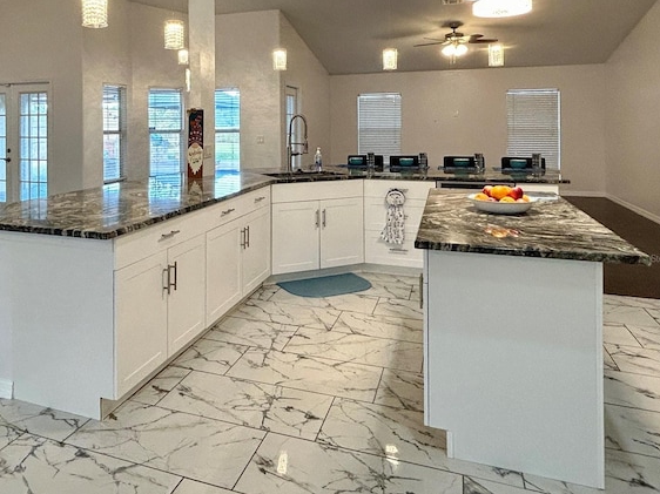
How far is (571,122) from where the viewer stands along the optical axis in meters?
10.1

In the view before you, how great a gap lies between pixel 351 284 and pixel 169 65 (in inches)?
209

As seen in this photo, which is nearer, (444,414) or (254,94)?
(444,414)

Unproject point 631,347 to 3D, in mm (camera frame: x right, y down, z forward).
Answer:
(1692, 568, 2950)

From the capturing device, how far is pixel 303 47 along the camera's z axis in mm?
8770

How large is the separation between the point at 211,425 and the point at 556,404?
1299 millimetres

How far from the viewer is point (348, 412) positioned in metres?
2.22

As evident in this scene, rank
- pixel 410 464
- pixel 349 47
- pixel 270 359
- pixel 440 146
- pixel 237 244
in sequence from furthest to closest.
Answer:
pixel 440 146 > pixel 349 47 > pixel 237 244 > pixel 270 359 > pixel 410 464

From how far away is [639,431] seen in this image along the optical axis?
2.08 meters

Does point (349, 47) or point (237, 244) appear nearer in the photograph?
point (237, 244)

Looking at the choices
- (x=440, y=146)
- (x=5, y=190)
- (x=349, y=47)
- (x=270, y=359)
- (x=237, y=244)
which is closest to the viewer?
(x=270, y=359)

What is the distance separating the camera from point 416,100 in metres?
10.6

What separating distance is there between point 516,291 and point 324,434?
3.00 feet

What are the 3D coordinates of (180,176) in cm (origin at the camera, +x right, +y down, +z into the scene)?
(-124, -58, 430)

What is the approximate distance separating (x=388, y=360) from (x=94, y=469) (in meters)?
1.51

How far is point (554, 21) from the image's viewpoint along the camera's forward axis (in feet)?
25.8

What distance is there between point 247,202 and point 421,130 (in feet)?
25.7

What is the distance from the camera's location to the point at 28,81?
6999mm

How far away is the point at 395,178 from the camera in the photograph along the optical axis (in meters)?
4.35

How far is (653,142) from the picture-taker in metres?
7.32

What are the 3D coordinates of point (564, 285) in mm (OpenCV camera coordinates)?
(771, 128, 1729)

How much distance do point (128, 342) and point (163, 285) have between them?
34 cm

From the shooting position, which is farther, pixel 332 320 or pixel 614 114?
pixel 614 114
